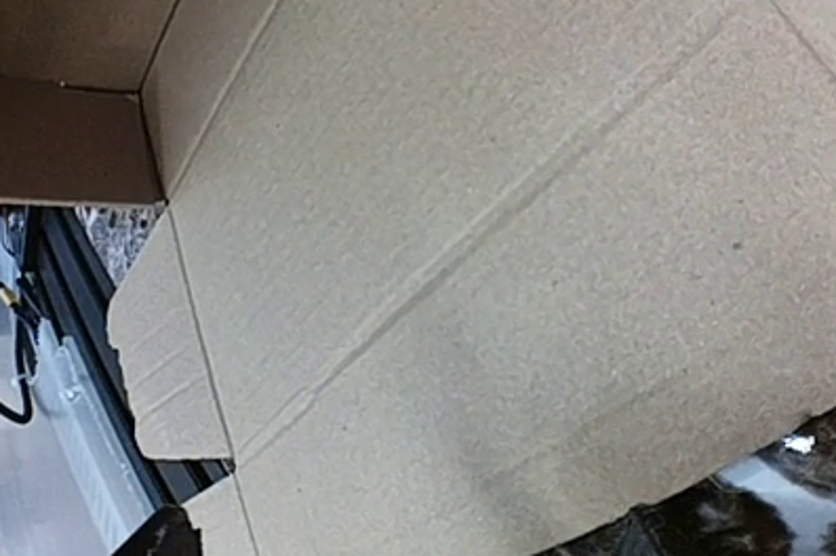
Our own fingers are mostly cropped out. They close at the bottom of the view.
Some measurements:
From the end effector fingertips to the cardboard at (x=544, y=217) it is 5.4 cm.
